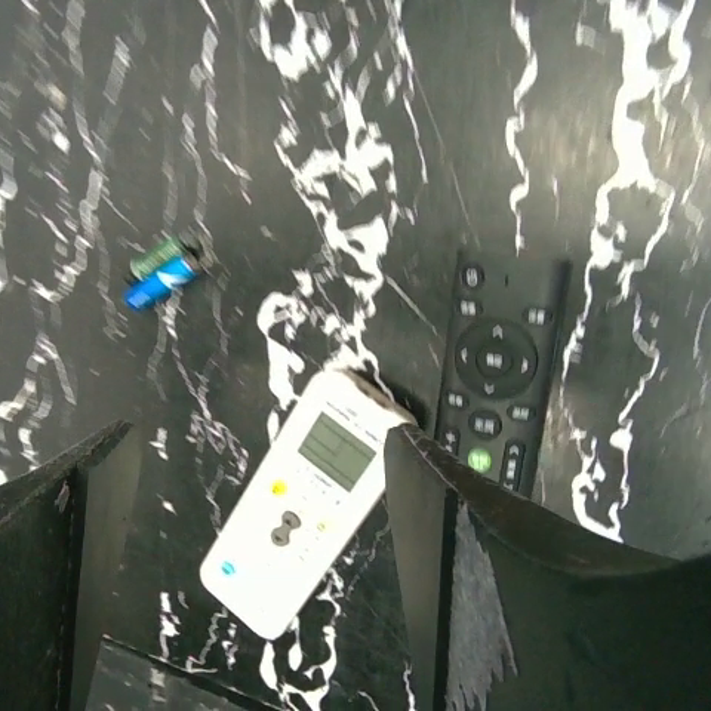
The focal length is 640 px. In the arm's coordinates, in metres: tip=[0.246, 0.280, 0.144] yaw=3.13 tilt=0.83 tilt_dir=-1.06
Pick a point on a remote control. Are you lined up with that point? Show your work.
Remote control: pixel (501, 356)
Going straight down, the gripper lands at: (422, 353)
Error right in the image ≈ 0.034 m
Error up in the image ≈ 0.004 m
Image right, in the arm's axes = (cos(yaw), sin(yaw)) = (cos(3.13), sin(3.13)) = (-1.000, 0.012)
Image up, in the arm's axes = (-sin(yaw), cos(yaw)) = (-0.012, -1.000)
Move = error right × image right + error up × image up = 0.034 × (-1.000, 0.012) + 0.004 × (-0.012, -1.000) = (-0.034, -0.004) m
Goal = tip + move = (0.246, 0.280) + (-0.034, -0.004) = (0.212, 0.276) m
Distance to move = √((-0.034)² + (-0.004)²) = 0.034 m
Lined up (within 0.02 m)? 0.034 ≥ 0.02, so no
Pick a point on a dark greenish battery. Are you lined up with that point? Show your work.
Dark greenish battery: pixel (174, 245)
Going straight down, the gripper lands at: (422, 353)
Error right in the image ≈ -0.116 m
Error up in the image ≈ 0.046 m
Image right, in the arm's axes = (cos(yaw), sin(yaw)) = (cos(3.13), sin(3.13)) = (-1.000, 0.012)
Image up, in the arm's axes = (-sin(yaw), cos(yaw)) = (-0.012, -1.000)
Move = error right × image right + error up × image up = -0.116 × (-1.000, 0.012) + 0.046 × (-0.012, -1.000) = (0.115, -0.047) m
Goal = tip + move = (0.246, 0.280) + (0.115, -0.047) = (0.361, 0.233) m
Distance to move = √(0.115² + (-0.047)²) = 0.124 m
Lined up (within 0.02 m)? 0.124 ≥ 0.02, so no
